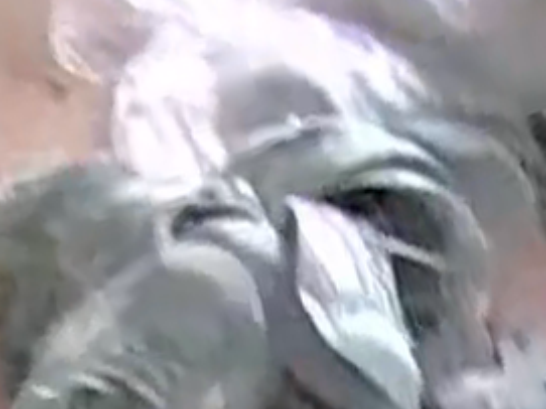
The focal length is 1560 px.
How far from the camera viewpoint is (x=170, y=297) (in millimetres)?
1178

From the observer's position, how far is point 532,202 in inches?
51.06

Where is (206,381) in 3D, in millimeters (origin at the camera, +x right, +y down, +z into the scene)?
(-46, 124, 1097)

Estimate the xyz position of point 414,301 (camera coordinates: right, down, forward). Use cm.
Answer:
(11.2, 7.7, 123.0)

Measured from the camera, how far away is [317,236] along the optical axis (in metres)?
1.227

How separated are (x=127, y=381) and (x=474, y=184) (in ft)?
1.157

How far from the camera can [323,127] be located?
1317 millimetres

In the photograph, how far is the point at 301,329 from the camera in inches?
45.48

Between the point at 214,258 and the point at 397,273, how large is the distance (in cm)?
14.6

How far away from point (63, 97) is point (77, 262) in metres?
0.492

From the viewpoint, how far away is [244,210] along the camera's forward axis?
1228mm

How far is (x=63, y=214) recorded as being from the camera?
136.3 cm

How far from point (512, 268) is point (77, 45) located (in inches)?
25.63

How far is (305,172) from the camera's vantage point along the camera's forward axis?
1.294 metres

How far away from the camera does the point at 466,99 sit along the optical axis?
1476 mm

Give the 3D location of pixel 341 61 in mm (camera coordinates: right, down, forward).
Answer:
(71, -147, 1606)

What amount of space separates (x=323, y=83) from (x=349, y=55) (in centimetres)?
4.0

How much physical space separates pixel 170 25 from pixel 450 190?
541mm
